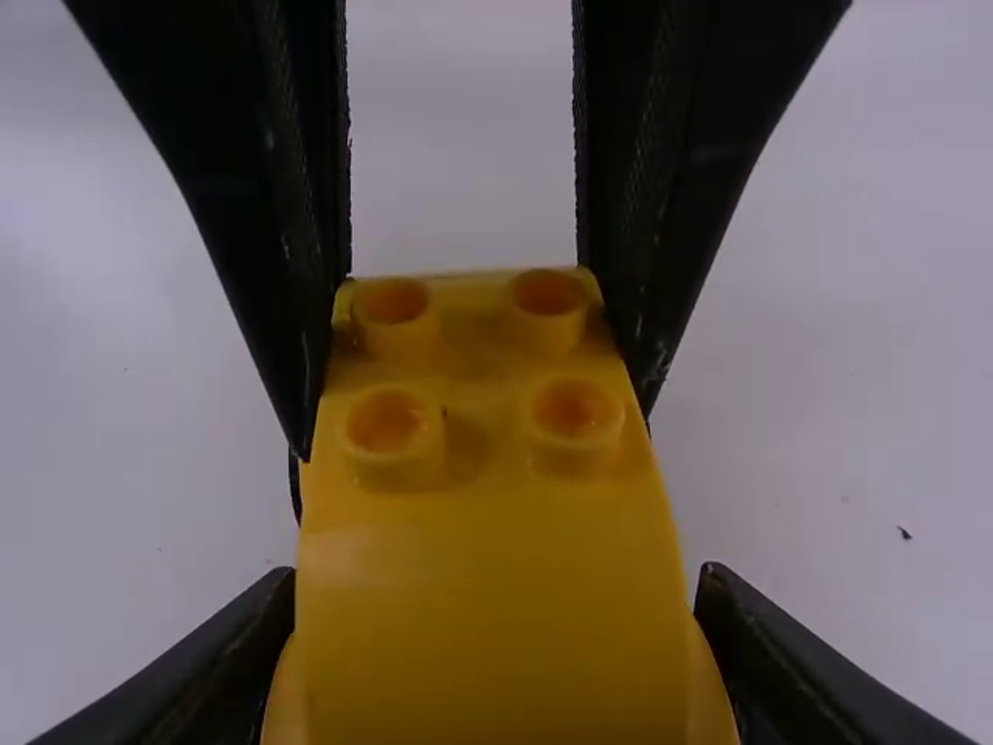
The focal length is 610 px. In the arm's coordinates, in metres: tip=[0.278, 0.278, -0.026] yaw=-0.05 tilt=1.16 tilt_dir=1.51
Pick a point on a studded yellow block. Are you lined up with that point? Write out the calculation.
Studded yellow block: at (491, 593)
Where the gripper would land if lowered straight down: (502, 602)
Offset right in the image ≈ -0.002 m
Offset up in the image ≈ -0.015 m
Image right, in the arm's axes = (cos(yaw), sin(yaw)) = (cos(-0.05), sin(-0.05)) = (0.999, -0.050)
Image up, in the arm's axes = (-sin(yaw), cos(yaw)) = (0.050, 0.999)
Move = offset right · image right + offset up · image up = -0.002 · (0.999, -0.050) + (-0.015) · (0.050, 0.999) = (-0.003, -0.015) m
Goal = tip + move = (0.278, 0.278) + (-0.003, -0.015) = (0.275, 0.263) m
Length of the move = √((-0.003)² + (-0.015)²) = 0.015 m
Lined up (within 0.02 m)? 0.015 < 0.02, so yes
